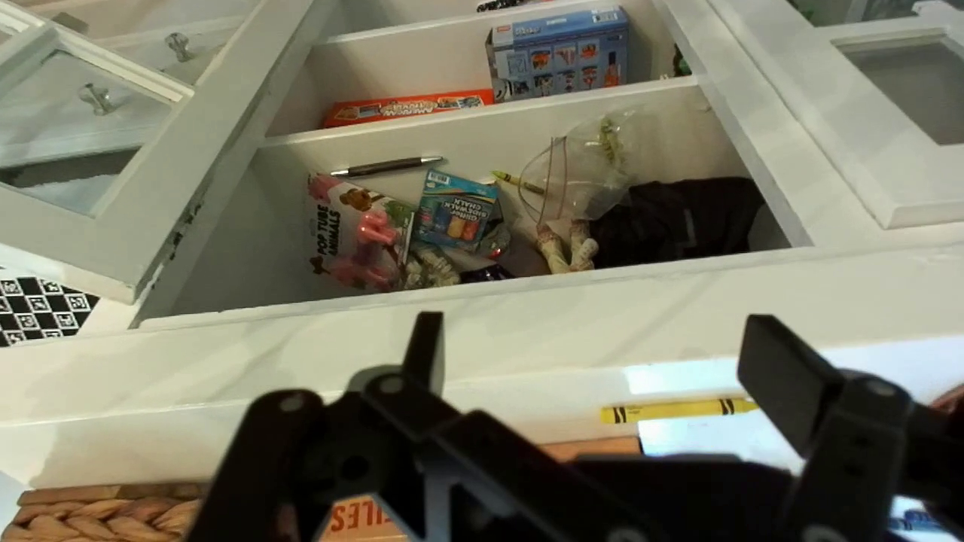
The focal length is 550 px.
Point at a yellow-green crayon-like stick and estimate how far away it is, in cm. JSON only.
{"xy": [518, 182], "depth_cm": 66.7}
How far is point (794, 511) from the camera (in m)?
0.073
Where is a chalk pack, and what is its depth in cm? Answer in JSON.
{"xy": [457, 208], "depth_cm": 67.2}
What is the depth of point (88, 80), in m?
0.584
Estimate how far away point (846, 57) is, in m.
0.538
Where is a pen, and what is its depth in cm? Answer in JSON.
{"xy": [385, 165], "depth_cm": 65.8}
